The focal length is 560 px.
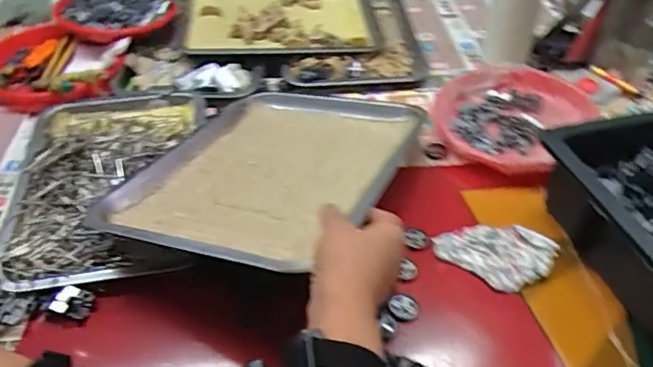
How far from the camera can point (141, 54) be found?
871 millimetres

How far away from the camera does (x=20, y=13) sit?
1.003m

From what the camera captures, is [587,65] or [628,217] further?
[587,65]

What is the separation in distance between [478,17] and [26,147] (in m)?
0.773

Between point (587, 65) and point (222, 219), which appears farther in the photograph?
point (587, 65)

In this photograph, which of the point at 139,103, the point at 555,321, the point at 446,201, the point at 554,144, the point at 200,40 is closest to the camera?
the point at 555,321

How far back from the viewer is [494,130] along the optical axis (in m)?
0.741

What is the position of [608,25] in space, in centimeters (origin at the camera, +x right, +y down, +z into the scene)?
(39.6, -22.2, 78.8)

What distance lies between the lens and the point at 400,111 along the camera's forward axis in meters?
0.718

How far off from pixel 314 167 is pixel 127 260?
8.62 inches

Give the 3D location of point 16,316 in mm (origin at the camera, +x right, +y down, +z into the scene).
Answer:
(-290, 124, 524)

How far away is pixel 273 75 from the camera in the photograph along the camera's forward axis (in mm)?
849

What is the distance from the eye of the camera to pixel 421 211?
26.98 inches

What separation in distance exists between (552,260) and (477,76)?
31.2 centimetres

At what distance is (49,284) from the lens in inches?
21.12

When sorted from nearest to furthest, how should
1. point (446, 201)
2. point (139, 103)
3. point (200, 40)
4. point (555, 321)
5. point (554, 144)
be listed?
1. point (555, 321)
2. point (554, 144)
3. point (446, 201)
4. point (139, 103)
5. point (200, 40)

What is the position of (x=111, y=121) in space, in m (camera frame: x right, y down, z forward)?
(-0.293, -0.084, 0.764)

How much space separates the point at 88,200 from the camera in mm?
603

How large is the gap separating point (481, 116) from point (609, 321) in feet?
1.038

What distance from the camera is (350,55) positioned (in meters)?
0.836

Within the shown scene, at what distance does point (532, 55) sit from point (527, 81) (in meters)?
0.130

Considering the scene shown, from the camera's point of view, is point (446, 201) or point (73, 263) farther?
point (446, 201)

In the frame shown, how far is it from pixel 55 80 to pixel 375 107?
44.6 cm
